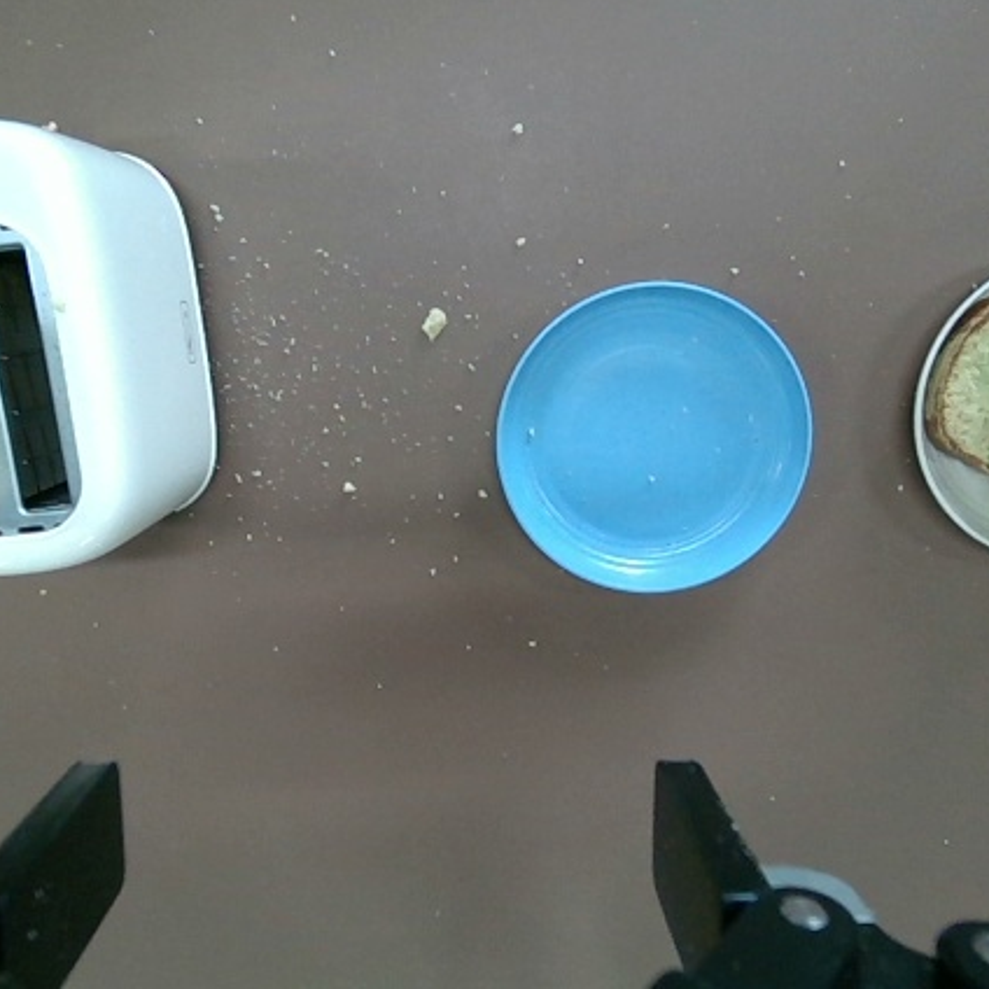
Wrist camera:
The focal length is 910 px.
Suppose a robot must pull the toaster, not push it, so it ends up further off-centre in the image. Which side of the toaster should the gripper hold, right or left?
Answer: left
To push the toaster off the nearer of the photo's left and right edges, which side of it do I poke, left or right?
Answer: right
